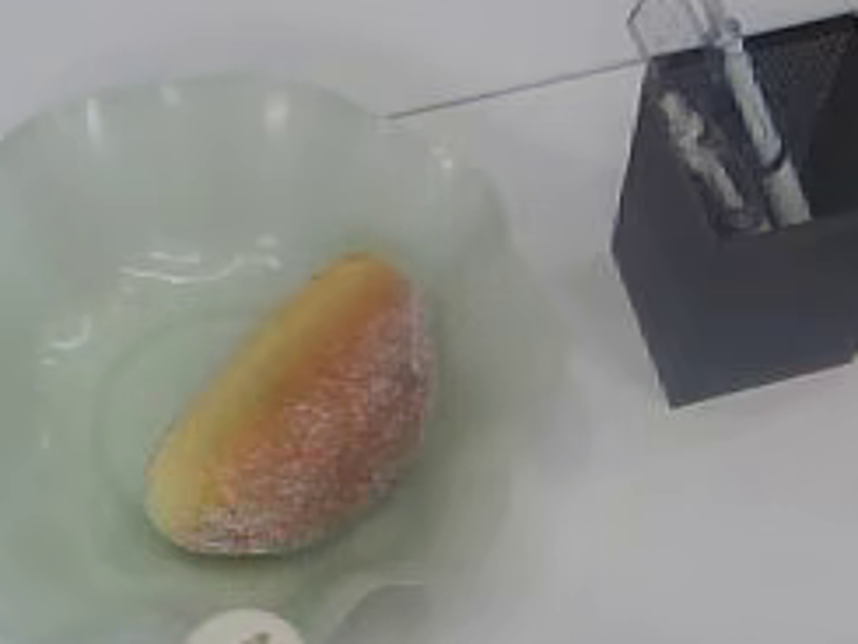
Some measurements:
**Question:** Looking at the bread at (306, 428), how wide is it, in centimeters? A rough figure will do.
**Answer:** roughly 6 centimeters

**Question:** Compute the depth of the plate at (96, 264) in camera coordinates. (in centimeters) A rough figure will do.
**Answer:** I'd say 60 centimeters.

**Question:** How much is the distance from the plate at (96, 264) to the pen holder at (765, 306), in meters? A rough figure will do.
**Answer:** Approximately 0.23 meters.

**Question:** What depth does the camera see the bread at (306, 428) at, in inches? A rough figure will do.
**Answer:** The depth is 21 inches.

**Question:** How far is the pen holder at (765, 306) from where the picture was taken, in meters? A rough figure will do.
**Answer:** Roughly 0.56 meters.

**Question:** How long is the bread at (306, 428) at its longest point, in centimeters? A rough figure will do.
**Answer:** close to 11 centimeters

